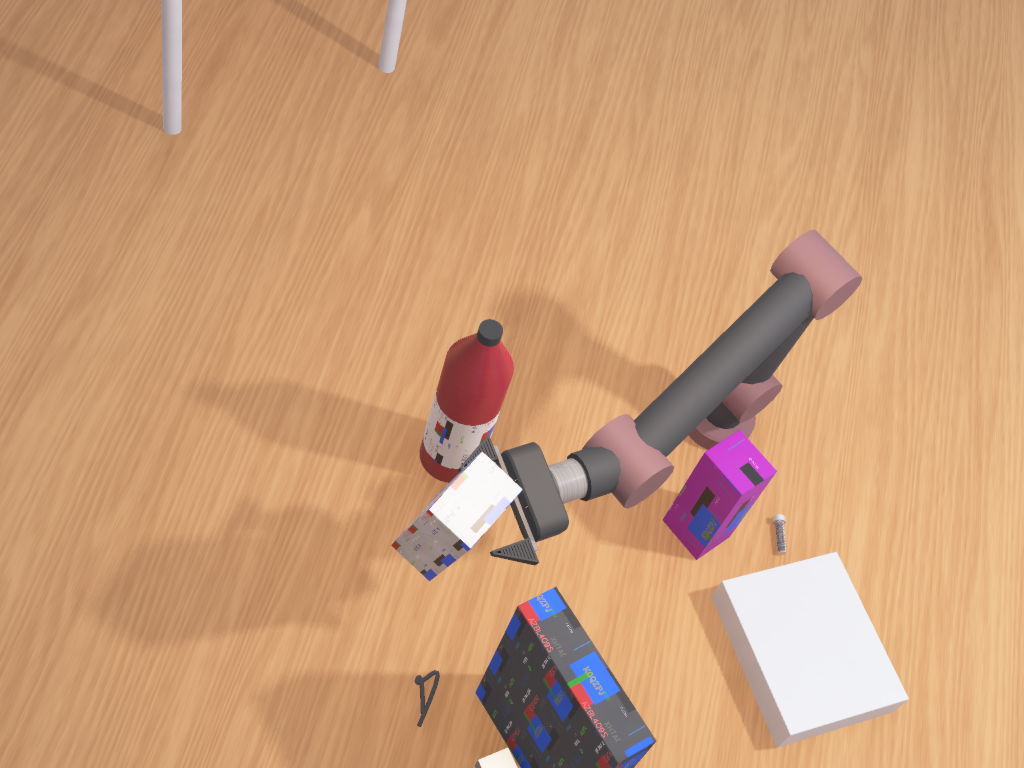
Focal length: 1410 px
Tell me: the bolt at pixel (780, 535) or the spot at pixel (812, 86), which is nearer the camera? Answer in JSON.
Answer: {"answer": "bolt at pixel (780, 535)"}
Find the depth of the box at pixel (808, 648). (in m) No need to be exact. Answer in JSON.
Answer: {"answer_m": 1.9}
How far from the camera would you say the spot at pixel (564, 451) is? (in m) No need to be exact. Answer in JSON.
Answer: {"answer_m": 2.0}
